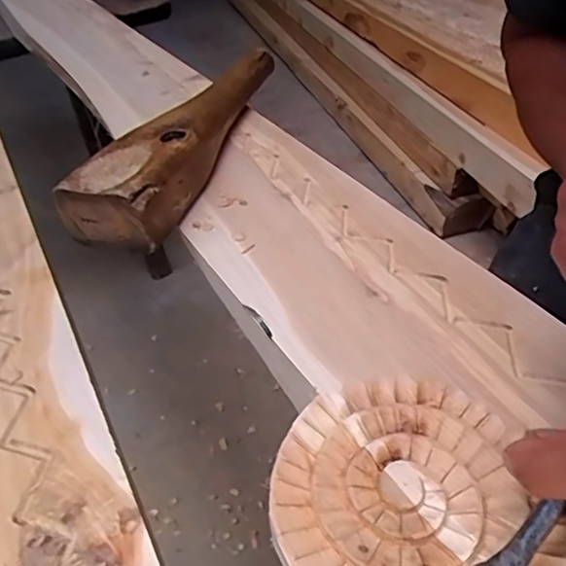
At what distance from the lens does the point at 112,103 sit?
0.595m

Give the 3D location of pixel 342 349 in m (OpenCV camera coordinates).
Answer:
(0.031, 0.034, 0.285)

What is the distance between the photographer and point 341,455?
24.7 centimetres

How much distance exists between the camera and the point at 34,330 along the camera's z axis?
12.35 inches

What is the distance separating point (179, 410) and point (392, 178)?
0.859 meters

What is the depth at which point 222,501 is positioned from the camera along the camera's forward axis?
0.858 metres

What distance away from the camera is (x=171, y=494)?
867 millimetres

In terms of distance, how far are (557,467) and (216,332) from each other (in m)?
0.969

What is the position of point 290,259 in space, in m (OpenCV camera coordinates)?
(0.005, -0.015, 0.341)

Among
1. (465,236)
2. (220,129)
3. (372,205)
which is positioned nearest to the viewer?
(372,205)

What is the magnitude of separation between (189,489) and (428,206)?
33.84 inches

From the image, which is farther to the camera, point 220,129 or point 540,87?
point 220,129

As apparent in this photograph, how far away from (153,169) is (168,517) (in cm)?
66.2

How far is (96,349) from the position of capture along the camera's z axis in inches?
43.48

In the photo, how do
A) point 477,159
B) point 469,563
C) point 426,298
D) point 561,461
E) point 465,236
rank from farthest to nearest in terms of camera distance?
point 465,236, point 477,159, point 426,298, point 469,563, point 561,461

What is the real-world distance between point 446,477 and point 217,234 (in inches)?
8.21

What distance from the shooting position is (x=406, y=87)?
1.423m

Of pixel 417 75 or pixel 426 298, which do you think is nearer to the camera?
pixel 426 298

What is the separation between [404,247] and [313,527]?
18.1 centimetres

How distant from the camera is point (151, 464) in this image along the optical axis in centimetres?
90.4

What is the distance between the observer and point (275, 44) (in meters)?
2.483

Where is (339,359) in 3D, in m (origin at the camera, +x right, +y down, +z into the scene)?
(0.029, 0.039, 0.280)

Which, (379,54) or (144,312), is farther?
(379,54)
